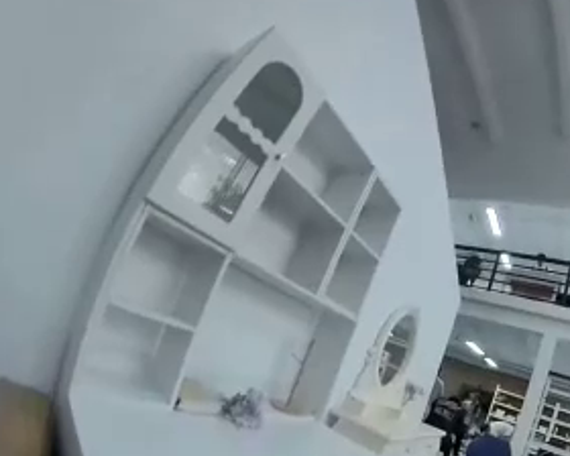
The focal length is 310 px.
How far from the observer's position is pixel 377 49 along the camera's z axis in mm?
1707

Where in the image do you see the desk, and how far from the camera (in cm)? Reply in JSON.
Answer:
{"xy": [222, 450], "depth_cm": 69.7}

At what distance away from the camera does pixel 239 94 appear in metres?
0.967

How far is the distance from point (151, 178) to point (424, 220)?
73.05 inches

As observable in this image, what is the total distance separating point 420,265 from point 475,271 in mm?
3144

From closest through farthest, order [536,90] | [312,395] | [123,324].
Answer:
[123,324] → [312,395] → [536,90]

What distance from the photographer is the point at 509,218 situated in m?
4.897

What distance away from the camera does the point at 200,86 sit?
1.157 m

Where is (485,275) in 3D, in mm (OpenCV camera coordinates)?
(3276, 654, 4363)

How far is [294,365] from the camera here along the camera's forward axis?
4.495ft

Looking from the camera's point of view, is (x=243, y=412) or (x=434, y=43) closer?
(x=243, y=412)

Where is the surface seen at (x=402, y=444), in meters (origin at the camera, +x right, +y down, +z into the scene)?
(0.583, 1.207, 1.349)

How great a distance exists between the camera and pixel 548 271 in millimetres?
3589

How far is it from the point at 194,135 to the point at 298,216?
2.094ft

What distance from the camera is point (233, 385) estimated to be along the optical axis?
1.239 metres

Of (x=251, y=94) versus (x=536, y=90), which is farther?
(x=536, y=90)

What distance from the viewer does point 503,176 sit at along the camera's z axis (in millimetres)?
4492

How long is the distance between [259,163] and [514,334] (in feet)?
15.342
